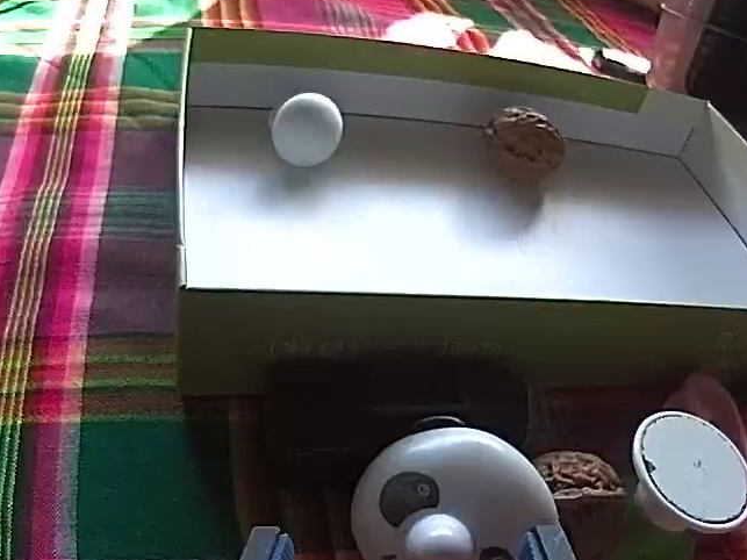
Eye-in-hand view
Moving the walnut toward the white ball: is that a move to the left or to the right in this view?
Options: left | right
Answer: left
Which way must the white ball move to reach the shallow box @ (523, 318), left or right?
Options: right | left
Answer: right
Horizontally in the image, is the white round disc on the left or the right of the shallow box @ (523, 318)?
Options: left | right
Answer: right
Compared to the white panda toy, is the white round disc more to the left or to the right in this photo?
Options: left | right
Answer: right
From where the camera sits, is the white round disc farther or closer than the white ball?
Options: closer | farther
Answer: closer
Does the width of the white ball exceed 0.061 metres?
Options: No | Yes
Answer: No
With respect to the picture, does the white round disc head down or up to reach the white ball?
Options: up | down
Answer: up
